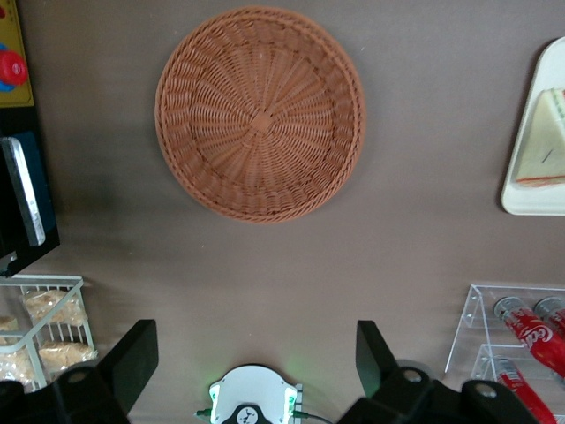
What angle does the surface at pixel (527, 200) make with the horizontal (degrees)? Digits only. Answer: 3
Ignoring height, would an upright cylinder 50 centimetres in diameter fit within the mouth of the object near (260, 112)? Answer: No
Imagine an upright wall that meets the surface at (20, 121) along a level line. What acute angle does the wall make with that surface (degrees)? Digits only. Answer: 7
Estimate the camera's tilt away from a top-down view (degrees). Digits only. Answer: 22
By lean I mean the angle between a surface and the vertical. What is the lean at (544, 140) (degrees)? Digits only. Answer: 52
